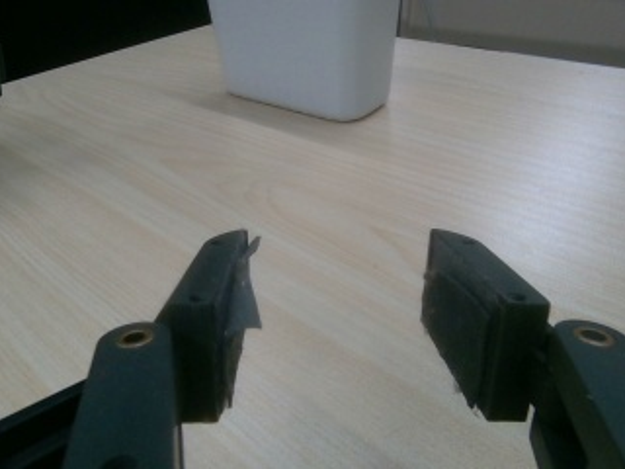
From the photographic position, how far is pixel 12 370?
0.160m

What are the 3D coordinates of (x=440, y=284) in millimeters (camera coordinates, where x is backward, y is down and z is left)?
(-94, 11, -28)

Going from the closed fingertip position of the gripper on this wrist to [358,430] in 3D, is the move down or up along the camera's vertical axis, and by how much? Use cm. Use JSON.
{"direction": "down", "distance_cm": 5.8}

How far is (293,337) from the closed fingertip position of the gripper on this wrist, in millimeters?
67

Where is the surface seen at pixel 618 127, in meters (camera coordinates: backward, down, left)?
(-0.300, -0.074, -0.213)

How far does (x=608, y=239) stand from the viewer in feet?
0.683

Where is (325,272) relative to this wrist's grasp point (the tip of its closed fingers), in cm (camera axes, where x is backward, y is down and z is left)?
(-8.4, 1.1, 0.0)

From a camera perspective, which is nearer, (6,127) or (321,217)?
(321,217)

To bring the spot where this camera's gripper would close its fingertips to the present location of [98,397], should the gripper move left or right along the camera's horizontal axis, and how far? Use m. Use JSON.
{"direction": "left", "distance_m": 0.032}

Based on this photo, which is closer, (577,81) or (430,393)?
(430,393)

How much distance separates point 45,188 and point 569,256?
0.299 metres

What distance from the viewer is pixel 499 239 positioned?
0.211 metres

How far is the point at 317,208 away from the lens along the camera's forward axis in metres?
0.237

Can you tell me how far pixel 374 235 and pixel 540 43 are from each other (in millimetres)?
1539

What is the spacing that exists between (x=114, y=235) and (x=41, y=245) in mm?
38

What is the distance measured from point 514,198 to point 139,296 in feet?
0.662

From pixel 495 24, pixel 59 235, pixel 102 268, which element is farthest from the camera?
pixel 495 24

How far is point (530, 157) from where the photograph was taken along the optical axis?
27.1cm

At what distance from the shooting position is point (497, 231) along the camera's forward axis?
21.5cm

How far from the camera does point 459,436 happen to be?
13.7 centimetres

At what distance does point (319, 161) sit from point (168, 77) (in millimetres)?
235

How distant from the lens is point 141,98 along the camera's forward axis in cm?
38.0

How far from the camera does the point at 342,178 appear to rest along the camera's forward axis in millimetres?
260

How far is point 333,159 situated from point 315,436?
18.3 cm

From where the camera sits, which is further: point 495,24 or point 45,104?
point 495,24

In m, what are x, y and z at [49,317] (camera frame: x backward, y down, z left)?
(-0.181, 0.036, 0.115)

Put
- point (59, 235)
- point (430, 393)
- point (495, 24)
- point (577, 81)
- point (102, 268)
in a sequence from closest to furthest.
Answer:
point (430, 393), point (102, 268), point (59, 235), point (577, 81), point (495, 24)
